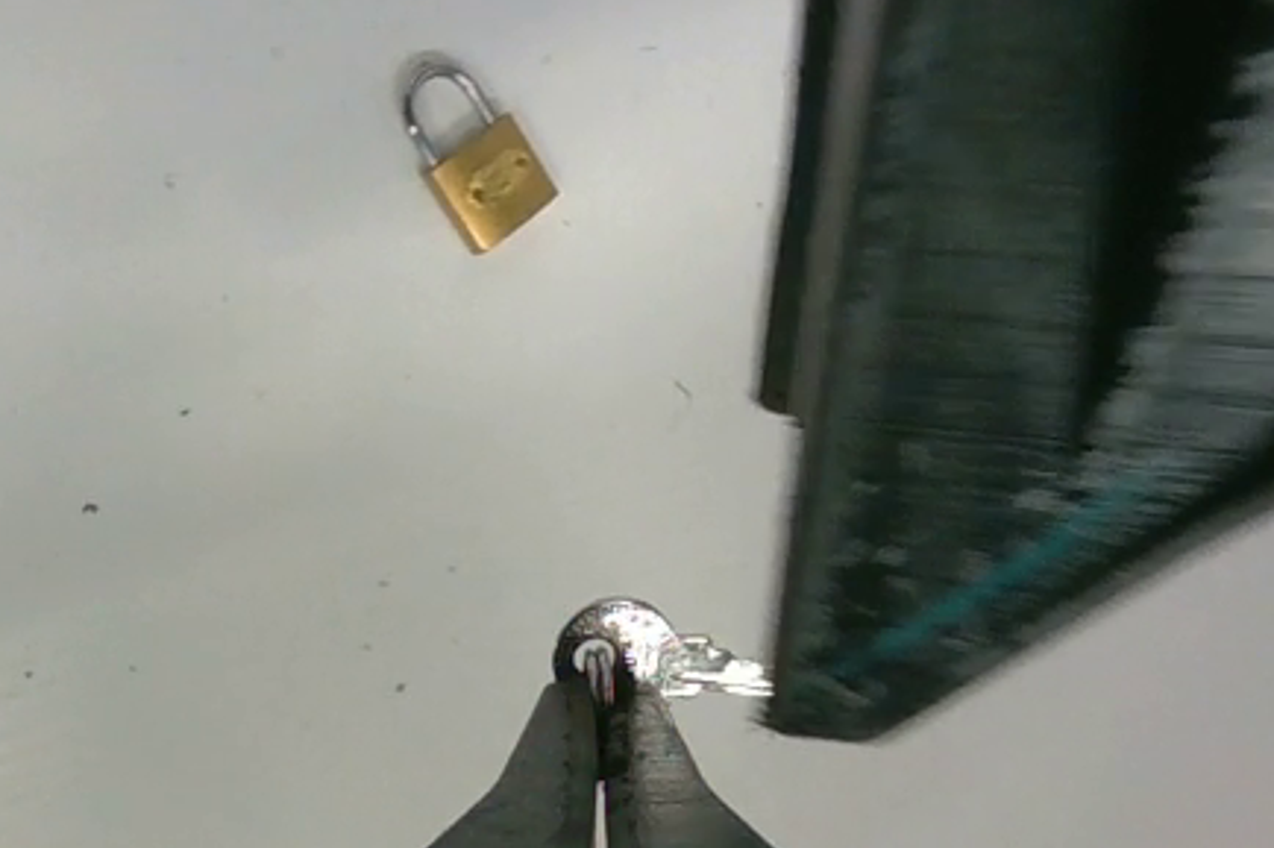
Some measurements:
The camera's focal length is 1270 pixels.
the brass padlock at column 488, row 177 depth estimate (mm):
411
